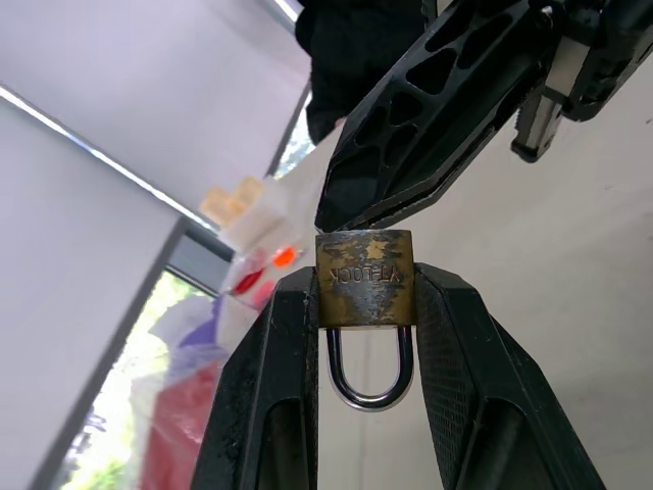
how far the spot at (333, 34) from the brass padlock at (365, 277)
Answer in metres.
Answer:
0.959
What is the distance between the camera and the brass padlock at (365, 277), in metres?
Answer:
0.095
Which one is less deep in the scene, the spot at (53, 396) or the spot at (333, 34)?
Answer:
spot at (53, 396)
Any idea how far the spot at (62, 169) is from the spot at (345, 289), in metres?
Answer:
0.963
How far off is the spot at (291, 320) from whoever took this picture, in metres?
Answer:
0.071
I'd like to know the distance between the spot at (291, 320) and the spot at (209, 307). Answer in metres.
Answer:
0.429
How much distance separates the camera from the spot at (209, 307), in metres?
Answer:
0.476
